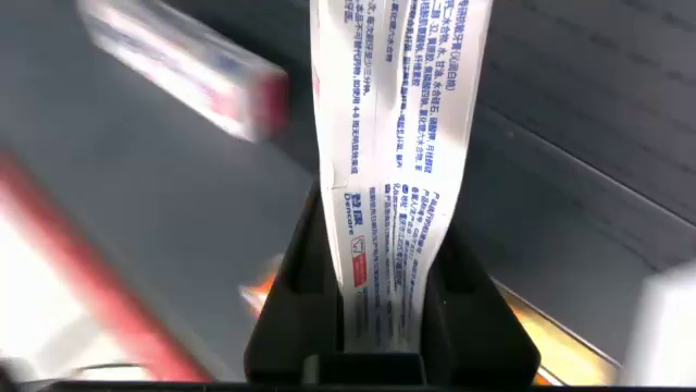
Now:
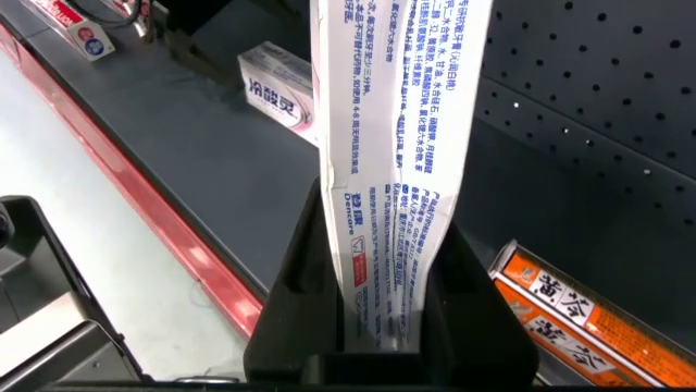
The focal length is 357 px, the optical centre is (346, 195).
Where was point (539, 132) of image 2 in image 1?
hidden
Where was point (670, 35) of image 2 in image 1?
out of view
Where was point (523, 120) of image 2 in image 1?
hidden
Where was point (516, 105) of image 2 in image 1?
hidden
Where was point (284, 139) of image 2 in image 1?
[146, 90]
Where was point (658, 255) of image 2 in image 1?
[503, 206]
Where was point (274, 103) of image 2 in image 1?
[134, 49]
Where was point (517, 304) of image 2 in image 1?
hidden
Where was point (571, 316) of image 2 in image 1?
hidden
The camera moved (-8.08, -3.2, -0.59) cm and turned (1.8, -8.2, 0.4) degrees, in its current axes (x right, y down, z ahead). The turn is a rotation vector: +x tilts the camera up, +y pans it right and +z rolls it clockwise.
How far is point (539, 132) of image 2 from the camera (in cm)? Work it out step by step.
Same point in image 1: hidden, so can't triangulate
Estimated depth ≈ 35.2 cm
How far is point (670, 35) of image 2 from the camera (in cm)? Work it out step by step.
Same point in image 1: out of view, so can't triangulate
Estimated depth ≈ 24.3 cm
